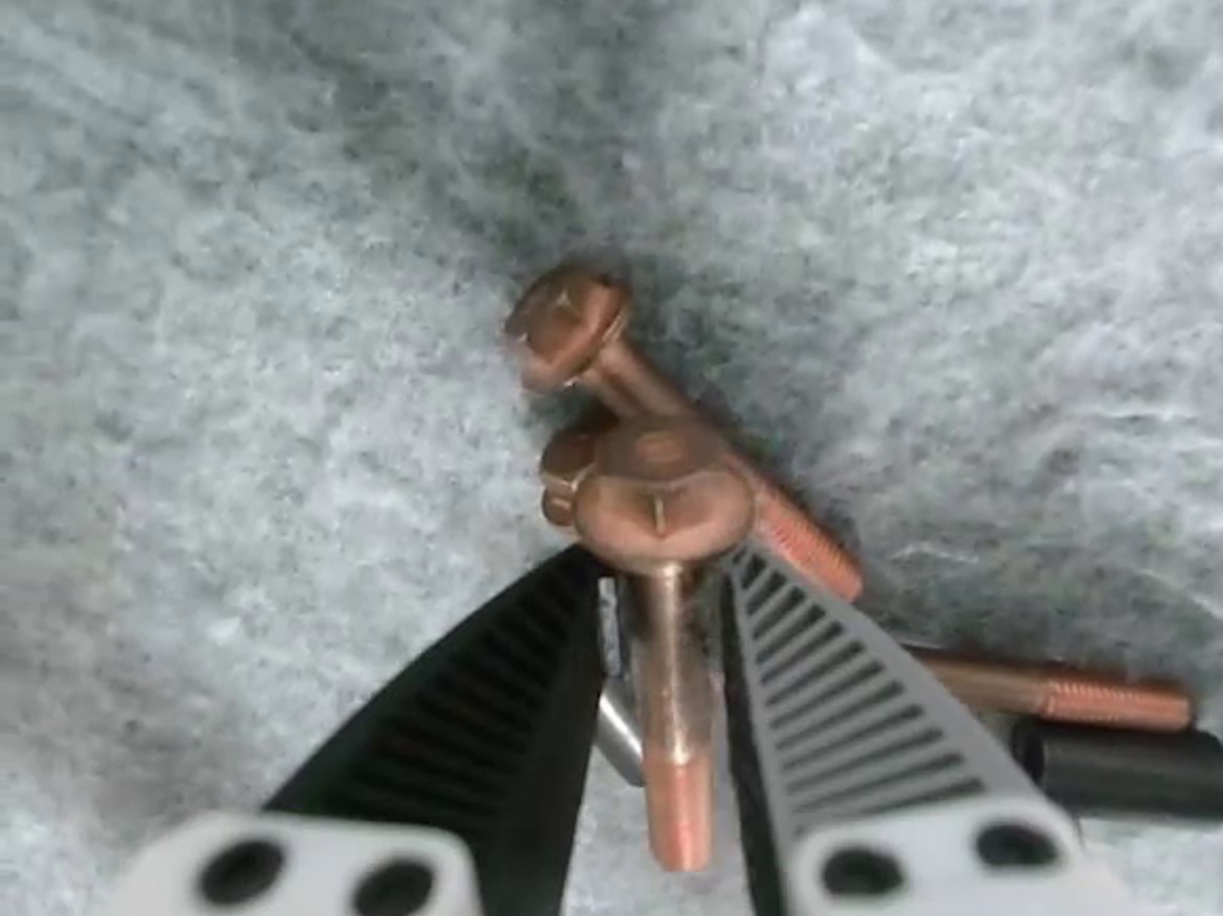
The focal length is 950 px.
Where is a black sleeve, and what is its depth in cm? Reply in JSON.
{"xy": [1127, 771], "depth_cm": 17.2}
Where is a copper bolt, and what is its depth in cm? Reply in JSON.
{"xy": [670, 653], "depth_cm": 12.1}
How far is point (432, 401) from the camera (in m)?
0.155
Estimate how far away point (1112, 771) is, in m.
0.172
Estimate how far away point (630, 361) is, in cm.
13.8
